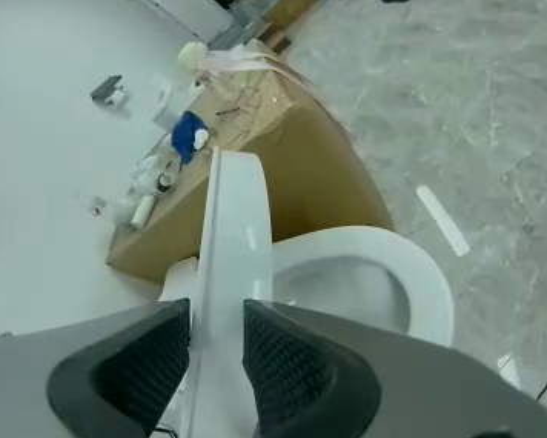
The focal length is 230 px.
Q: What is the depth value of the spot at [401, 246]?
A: 382 mm
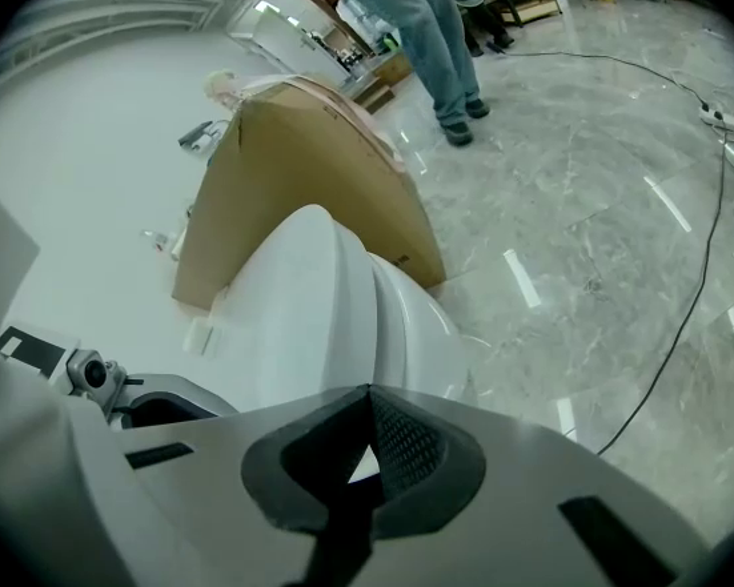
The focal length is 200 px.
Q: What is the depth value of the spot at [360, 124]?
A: 423 mm
